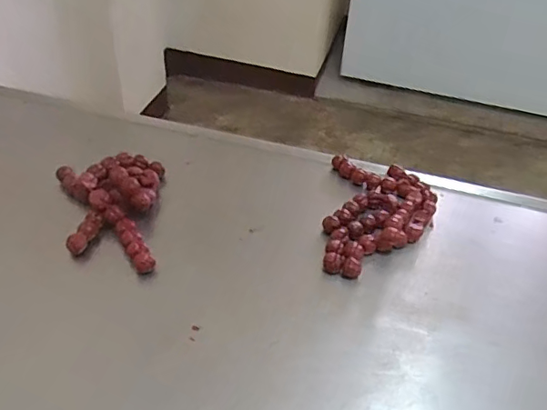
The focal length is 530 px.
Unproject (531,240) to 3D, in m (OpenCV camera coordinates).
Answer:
(0.517, 0.071, 1.023)

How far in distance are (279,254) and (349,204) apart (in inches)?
6.87

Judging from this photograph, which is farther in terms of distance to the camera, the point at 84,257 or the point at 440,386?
the point at 84,257

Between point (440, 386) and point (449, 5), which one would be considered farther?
point (449, 5)

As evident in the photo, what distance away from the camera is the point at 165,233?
3.295ft

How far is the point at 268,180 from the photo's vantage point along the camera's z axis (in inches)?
44.06

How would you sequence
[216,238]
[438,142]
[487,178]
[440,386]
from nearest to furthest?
[440,386]
[216,238]
[487,178]
[438,142]

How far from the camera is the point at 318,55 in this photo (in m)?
2.846

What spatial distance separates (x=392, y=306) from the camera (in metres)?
0.888

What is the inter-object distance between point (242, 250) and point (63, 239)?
30.6 centimetres

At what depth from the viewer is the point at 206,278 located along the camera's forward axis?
36.38 inches

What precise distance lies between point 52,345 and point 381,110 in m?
2.264

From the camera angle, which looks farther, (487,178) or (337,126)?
(337,126)

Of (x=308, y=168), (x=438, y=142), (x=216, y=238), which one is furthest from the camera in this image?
(x=438, y=142)

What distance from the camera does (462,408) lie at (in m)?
0.755

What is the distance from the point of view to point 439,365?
0.805 metres

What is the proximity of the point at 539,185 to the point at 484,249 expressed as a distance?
155.5 centimetres

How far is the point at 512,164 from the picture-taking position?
2.507m

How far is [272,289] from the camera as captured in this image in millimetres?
923

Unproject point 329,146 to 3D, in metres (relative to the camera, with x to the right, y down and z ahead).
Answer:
(0.277, -0.285, 2.565)

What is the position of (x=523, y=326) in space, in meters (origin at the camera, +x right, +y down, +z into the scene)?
(0.423, 0.206, 0.861)

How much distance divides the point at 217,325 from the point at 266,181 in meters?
0.367

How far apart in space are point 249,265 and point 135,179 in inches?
10.61
